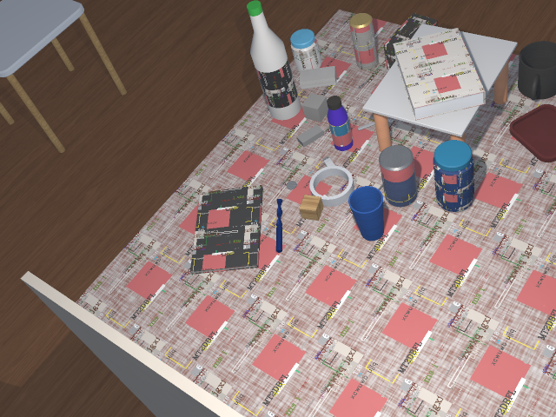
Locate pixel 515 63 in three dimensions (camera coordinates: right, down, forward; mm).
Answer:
(540, -329, 1573)

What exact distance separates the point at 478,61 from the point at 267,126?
0.502 m

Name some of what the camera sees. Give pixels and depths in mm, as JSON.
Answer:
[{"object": "bottle", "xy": [339, 124], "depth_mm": 1468}, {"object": "book", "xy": [438, 74], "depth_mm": 1356}]

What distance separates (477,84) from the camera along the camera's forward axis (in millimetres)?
1315

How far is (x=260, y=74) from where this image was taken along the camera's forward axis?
1537mm

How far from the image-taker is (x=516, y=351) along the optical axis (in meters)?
1.169

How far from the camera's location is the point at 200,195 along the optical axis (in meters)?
1.537

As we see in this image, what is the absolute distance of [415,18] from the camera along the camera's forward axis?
5.344ft

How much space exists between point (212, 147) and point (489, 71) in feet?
4.968

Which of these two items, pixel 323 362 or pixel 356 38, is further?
pixel 356 38

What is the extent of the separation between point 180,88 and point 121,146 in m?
0.374

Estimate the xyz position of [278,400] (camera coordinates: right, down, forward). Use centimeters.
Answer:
(0.1, 33.6, 121.4)

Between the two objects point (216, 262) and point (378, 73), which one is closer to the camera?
point (216, 262)

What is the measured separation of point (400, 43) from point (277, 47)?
26.2 centimetres

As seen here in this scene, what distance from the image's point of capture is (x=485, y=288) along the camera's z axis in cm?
125.2

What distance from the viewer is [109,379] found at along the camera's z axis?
219.8 centimetres

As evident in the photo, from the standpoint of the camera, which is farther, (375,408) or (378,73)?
(378,73)

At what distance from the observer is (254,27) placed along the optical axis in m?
1.458
